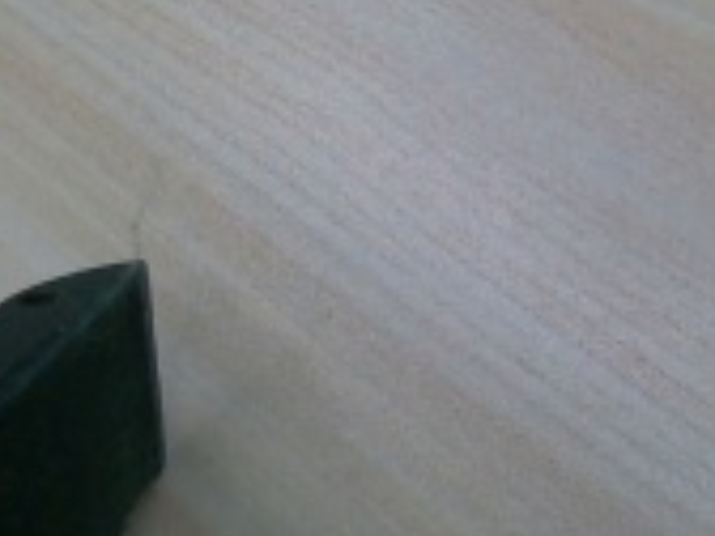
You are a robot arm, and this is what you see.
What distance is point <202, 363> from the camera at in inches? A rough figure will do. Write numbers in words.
Four inches.
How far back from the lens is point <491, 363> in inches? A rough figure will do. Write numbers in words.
Four inches.
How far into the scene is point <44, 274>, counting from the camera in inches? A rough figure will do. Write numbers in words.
Four inches.
